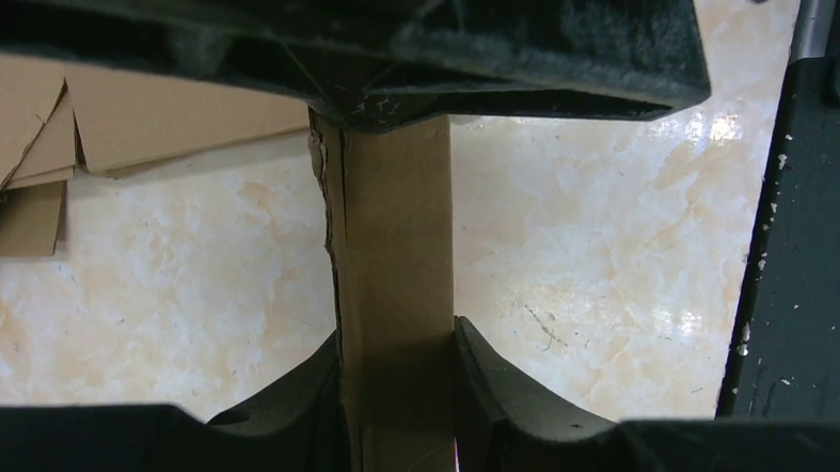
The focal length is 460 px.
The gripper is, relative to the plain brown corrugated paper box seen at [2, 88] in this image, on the right.
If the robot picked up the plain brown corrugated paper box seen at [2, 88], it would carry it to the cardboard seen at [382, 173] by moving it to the right in the frame.
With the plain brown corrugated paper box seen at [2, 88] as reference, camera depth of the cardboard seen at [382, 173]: closer.
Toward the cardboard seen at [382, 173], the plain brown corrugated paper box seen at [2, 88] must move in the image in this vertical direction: down.
